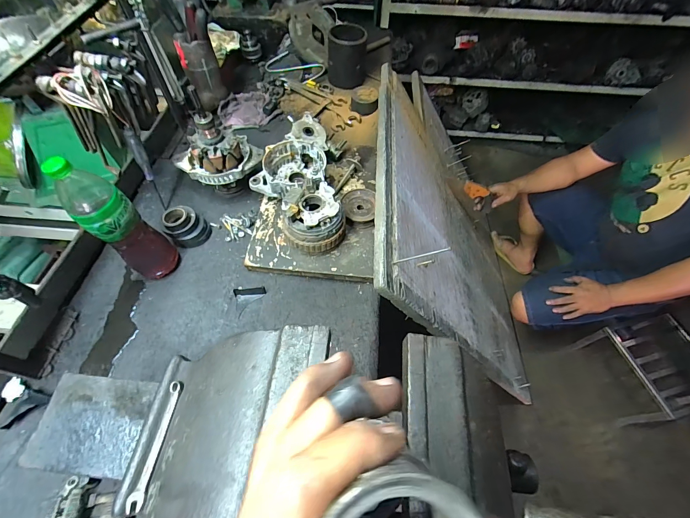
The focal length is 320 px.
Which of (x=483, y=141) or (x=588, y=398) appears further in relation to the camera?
(x=483, y=141)

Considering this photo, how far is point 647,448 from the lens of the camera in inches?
54.09

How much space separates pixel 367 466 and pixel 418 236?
60.2cm

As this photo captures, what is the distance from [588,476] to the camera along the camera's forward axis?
1.18 metres

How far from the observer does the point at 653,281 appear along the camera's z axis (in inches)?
40.15

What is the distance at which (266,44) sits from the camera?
1.06 m

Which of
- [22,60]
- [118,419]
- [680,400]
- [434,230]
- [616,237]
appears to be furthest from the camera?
[680,400]

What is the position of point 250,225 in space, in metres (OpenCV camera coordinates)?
(-0.210, -0.074, 0.702)

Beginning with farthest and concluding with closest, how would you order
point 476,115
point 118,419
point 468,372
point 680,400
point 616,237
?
1. point 476,115
2. point 680,400
3. point 616,237
4. point 118,419
5. point 468,372

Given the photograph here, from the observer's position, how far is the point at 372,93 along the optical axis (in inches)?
35.89

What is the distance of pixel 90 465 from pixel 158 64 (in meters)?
0.85

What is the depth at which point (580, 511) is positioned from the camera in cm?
111.8

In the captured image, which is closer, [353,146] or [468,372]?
[468,372]

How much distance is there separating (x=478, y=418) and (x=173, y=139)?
92.5cm

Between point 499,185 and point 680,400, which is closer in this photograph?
point 499,185

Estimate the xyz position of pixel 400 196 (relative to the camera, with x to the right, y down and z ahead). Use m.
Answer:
(0.116, -0.131, 0.659)

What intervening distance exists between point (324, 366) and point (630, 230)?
128.9cm

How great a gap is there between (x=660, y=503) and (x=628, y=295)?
92.2cm

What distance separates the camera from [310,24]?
100.7 centimetres

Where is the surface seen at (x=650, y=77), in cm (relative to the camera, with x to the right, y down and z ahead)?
(175.6, -104.2, 181.6)

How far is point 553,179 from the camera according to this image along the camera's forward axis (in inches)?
50.73

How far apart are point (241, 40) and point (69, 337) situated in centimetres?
97.0

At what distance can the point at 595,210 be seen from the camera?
1.16 m
